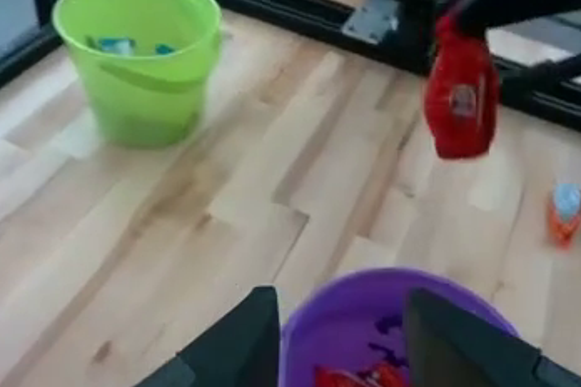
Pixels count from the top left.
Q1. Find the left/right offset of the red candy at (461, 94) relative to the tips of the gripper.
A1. right: 0.058 m

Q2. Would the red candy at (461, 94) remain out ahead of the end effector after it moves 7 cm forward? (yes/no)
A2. yes

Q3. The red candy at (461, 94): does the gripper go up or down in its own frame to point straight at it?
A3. up

